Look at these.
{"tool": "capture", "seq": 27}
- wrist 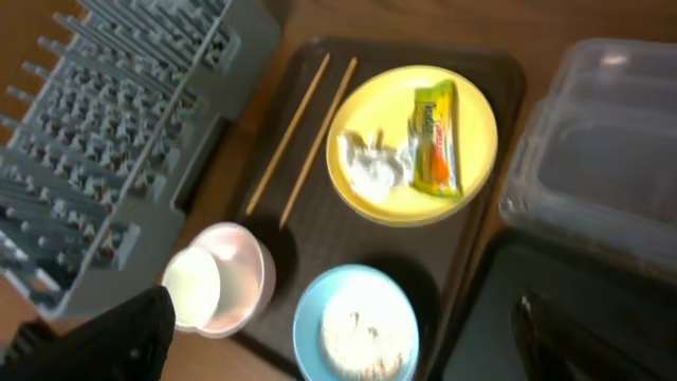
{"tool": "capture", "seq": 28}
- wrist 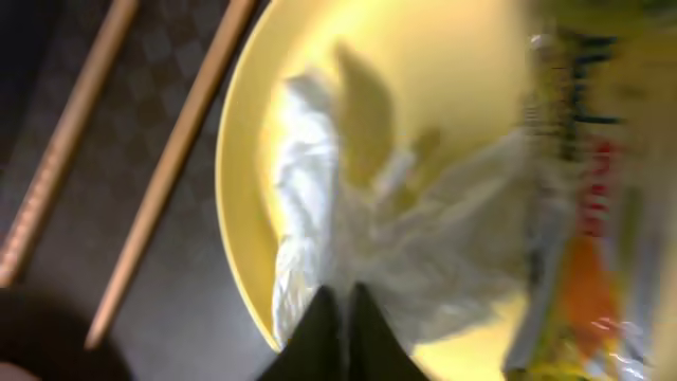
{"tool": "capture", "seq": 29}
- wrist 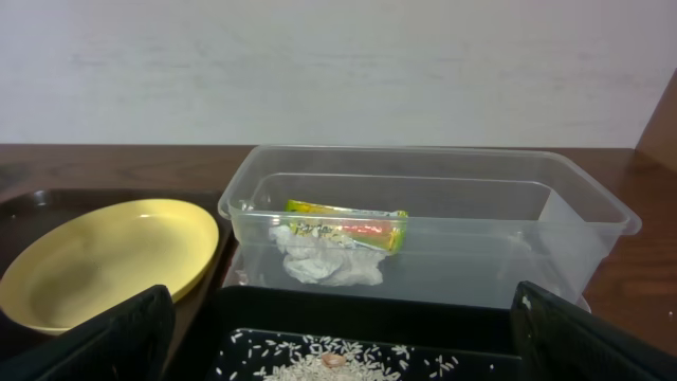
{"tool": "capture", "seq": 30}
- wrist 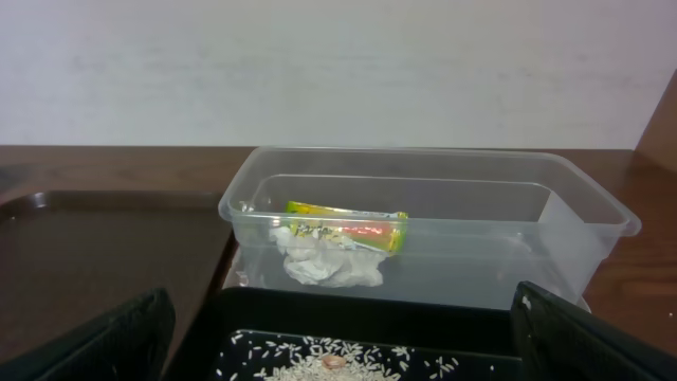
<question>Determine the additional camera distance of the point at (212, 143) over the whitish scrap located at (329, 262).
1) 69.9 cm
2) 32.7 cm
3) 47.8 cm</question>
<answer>2)</answer>
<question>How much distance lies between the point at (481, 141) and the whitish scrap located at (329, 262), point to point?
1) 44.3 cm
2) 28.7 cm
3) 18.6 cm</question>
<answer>1)</answer>
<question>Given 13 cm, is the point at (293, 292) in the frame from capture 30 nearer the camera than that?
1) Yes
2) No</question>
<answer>2)</answer>
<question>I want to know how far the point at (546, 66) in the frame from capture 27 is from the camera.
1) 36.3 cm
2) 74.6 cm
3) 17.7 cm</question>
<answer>1)</answer>
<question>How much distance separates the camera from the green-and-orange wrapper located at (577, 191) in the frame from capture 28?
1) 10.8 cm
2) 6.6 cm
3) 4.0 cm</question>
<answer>1)</answer>
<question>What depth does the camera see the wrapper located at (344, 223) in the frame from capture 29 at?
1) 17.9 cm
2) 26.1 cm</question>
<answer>2)</answer>
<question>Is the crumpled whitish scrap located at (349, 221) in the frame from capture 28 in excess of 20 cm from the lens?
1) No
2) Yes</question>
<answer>1)</answer>
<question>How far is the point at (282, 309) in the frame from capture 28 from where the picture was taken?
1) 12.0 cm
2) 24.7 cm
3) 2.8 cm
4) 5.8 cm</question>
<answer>1)</answer>
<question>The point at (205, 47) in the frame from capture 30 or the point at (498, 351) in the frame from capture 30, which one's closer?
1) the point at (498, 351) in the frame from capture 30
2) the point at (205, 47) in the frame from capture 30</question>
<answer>1)</answer>
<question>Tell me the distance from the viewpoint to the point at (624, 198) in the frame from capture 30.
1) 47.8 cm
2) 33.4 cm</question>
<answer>1)</answer>
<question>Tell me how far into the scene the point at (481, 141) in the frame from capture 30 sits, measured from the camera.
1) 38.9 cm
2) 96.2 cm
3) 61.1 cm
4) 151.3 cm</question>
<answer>3)</answer>
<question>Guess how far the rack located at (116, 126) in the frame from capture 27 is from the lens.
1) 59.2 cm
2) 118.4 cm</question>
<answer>1)</answer>
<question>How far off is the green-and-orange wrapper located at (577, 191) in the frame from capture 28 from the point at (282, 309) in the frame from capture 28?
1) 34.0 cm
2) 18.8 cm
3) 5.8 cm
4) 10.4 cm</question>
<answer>4)</answer>
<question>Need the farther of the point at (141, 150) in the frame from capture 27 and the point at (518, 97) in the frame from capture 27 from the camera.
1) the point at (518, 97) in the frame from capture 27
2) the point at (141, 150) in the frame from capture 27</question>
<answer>2)</answer>
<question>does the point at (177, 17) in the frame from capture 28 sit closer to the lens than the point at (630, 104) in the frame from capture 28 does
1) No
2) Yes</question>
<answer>1)</answer>
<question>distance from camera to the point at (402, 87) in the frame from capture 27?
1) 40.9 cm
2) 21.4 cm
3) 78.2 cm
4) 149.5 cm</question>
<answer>1)</answer>
